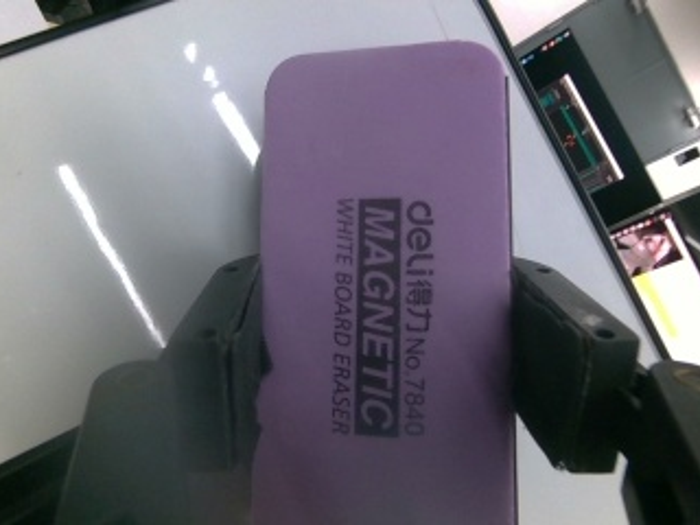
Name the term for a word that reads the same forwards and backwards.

A palindrome

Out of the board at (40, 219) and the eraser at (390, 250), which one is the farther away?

That would be the board.

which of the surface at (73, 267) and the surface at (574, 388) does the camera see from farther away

Probably the surface at (73, 267).

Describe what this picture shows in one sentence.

A black two-fingered gripper has a purple Deli magnetic whiteboard eraser between its jaws in front of a glossy whitish surface, with screens visible in the background at the right.

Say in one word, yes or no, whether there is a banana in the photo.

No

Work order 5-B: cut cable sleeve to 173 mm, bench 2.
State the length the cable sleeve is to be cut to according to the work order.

The cable sleeve is to be cut to 173 mm.

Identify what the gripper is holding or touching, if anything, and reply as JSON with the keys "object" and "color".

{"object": "whiteboard eraser", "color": "purple"}

